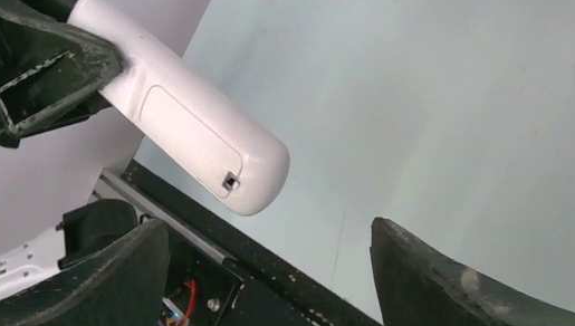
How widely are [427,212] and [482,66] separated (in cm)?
13.3

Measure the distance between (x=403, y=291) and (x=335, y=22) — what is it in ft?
1.569

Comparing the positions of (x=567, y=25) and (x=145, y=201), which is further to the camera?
(x=145, y=201)

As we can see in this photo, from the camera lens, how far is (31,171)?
73.4 centimetres

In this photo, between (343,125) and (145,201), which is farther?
(145,201)

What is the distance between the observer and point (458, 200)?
0.388 meters

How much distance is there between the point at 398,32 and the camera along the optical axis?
488 millimetres

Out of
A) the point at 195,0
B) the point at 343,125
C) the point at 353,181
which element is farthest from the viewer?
the point at 195,0

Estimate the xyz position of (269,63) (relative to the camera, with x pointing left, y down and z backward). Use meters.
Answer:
(0.023, -0.125, -0.608)

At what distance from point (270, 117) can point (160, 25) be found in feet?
1.139

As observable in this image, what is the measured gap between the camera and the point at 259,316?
0.475m

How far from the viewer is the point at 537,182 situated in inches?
13.91

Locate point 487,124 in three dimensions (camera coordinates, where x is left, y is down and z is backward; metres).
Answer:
(-0.161, -0.031, -0.394)

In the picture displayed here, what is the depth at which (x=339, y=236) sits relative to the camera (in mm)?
450

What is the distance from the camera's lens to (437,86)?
0.437 metres

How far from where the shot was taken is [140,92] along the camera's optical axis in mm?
232

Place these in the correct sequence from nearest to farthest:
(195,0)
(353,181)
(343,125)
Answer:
(353,181), (343,125), (195,0)

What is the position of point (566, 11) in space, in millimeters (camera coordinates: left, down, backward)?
(-218, -118, -383)

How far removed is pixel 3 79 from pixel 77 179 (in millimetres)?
575

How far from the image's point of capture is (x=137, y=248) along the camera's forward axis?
0.377 feet

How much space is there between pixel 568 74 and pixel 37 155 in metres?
0.706

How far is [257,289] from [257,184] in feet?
0.969

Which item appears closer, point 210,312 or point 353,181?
point 353,181
